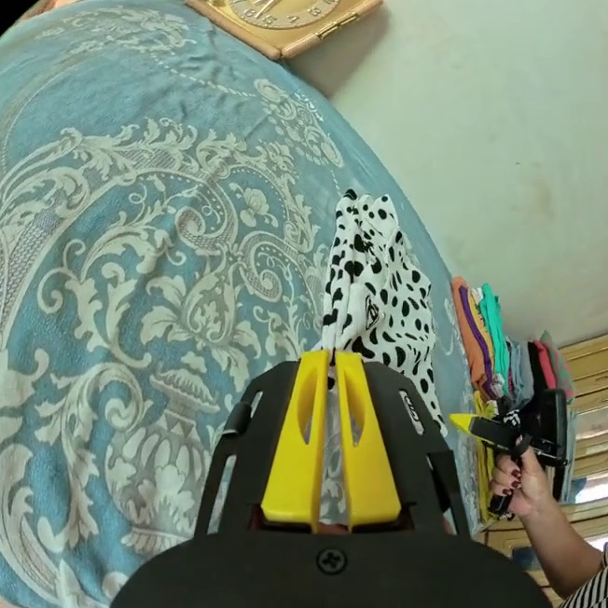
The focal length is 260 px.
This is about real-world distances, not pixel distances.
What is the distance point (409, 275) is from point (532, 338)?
1725mm

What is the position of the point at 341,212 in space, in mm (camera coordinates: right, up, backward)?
(68, 177, -494)

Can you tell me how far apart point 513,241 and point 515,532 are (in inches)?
88.73

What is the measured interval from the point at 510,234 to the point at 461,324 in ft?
1.846

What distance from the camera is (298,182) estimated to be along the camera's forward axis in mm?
449

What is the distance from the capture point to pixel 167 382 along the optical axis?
0.580ft

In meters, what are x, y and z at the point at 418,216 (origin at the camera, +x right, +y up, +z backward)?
(0.494, 0.409, -1.097)

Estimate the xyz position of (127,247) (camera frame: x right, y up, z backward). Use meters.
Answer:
(-0.147, 0.054, -0.196)

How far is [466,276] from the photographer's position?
1342 millimetres

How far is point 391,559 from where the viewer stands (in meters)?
0.035

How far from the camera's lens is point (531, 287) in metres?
1.248

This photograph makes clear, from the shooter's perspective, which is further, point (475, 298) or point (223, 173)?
point (475, 298)

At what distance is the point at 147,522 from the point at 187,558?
139 millimetres

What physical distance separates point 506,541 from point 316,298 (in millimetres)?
2585

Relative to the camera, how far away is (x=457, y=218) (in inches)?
43.35

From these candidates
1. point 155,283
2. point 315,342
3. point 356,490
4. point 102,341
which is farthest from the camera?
point 315,342

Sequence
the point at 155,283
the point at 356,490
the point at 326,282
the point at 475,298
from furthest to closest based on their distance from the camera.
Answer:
the point at 475,298 → the point at 326,282 → the point at 155,283 → the point at 356,490

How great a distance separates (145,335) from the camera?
0.179 m

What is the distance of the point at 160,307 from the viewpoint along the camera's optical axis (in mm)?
199

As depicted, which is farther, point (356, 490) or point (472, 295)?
point (472, 295)

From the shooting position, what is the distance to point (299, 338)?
0.297 meters

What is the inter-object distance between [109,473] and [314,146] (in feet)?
2.174

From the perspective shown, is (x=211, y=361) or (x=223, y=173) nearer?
(x=211, y=361)
